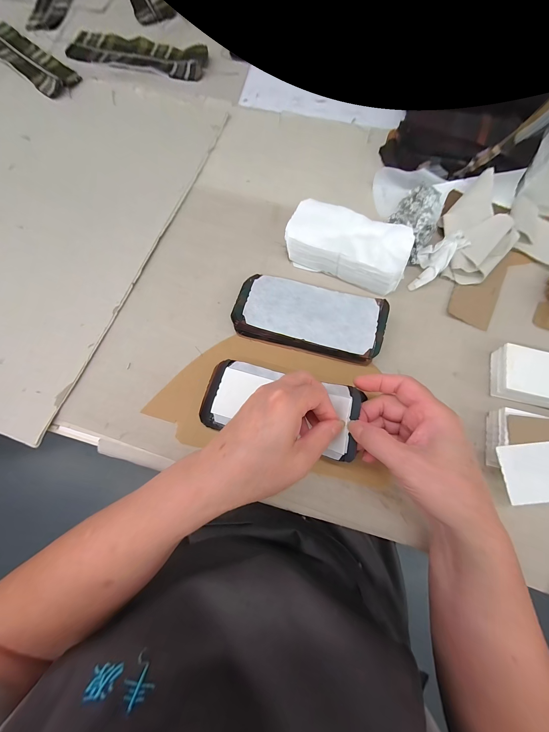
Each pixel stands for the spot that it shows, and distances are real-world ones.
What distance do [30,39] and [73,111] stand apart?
244 millimetres

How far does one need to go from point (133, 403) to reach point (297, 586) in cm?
23.8

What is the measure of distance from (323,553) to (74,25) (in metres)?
1.00

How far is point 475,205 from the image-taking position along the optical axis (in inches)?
13.17

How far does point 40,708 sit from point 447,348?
1.404ft

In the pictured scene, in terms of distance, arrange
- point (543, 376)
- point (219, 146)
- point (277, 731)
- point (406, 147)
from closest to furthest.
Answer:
point (277, 731)
point (543, 376)
point (406, 147)
point (219, 146)

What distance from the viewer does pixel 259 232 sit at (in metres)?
0.36

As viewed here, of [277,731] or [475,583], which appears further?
[475,583]

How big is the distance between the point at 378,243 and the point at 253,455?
0.926ft

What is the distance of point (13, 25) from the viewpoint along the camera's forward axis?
1.652ft

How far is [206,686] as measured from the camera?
158 mm

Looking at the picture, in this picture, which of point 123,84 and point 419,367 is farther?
point 123,84

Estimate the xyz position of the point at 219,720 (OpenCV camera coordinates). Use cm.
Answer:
(-3.0, 19.5, 14.4)

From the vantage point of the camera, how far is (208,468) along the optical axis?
0.18 m

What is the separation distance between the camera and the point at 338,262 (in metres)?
0.32

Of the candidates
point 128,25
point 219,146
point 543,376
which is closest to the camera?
point 543,376

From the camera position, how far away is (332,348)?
292 millimetres

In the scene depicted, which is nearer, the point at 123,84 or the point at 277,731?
the point at 277,731

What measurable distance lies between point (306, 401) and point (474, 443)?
211mm

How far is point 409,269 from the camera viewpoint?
340mm

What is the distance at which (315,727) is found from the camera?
15.0cm

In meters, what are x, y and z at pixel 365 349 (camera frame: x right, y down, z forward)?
(0.100, -0.018, 0.287)

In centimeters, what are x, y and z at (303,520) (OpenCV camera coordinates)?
(4.0, 21.2, 35.9)
